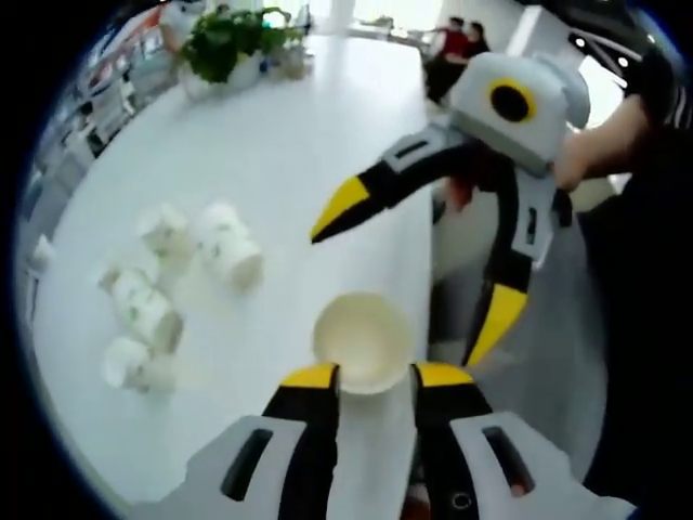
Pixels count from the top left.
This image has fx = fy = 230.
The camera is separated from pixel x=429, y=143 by 0.138 metres.
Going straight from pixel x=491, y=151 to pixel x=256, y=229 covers 0.271 metres.
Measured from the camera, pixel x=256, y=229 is 0.268 metres away.
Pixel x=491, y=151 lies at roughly 0.126 metres from the camera.
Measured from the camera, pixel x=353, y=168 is 0.341 metres away.
